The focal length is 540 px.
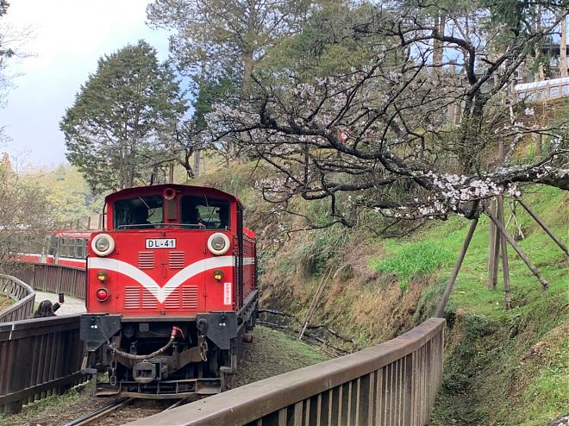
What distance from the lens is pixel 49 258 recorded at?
97.4 feet

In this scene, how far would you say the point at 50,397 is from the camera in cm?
887

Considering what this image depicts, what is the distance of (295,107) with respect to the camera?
29.4ft

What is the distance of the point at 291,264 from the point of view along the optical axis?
21219 mm

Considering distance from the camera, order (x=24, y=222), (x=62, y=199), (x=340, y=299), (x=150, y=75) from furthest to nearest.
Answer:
(x=62, y=199)
(x=150, y=75)
(x=24, y=222)
(x=340, y=299)

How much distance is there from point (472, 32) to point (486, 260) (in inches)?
232

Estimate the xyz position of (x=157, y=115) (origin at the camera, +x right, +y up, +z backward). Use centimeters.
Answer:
(-825, 635, -3528)

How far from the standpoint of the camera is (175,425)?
1.82m

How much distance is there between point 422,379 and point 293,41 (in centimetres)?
2217

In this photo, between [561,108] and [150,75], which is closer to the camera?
[561,108]

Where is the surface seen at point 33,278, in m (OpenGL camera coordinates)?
(-14.33, -3.76, -31.00)

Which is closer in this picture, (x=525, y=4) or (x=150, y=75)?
(x=525, y=4)

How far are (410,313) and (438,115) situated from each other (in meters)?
4.74

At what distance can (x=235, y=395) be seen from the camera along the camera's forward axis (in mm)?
2318

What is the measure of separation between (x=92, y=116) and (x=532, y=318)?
3280cm

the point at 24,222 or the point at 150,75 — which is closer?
the point at 24,222

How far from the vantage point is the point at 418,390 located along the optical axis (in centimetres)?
541

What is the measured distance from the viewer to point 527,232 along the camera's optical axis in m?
14.5

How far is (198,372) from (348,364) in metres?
5.97

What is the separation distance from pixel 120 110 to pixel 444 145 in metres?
29.7

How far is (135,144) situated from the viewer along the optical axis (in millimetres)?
34031

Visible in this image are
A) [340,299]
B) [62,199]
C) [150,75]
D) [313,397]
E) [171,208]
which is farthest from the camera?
[62,199]

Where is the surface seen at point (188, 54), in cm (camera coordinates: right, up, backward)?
(-608, 1000, -3438)
